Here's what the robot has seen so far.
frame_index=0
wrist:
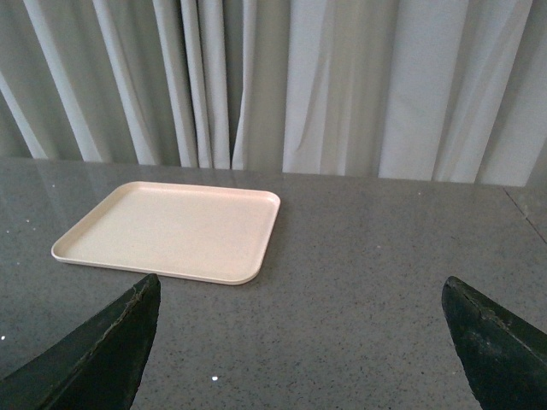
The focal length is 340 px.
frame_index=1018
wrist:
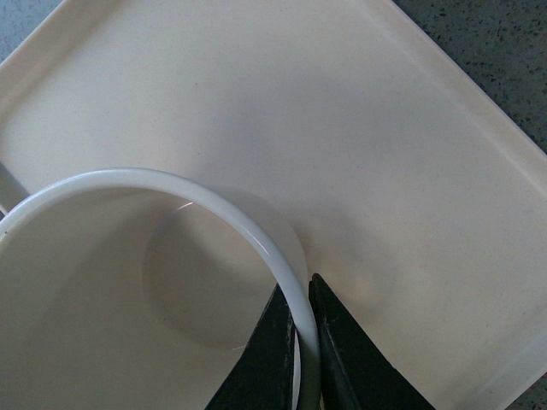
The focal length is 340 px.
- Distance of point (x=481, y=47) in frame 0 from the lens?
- 19.4 inches
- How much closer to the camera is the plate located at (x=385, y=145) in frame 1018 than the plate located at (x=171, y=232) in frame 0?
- 13.9 inches
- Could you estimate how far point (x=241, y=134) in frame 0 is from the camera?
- 25.8 inches
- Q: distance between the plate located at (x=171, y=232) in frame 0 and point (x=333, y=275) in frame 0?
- 10.2 inches
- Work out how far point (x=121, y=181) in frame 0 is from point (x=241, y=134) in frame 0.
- 10.4 inches
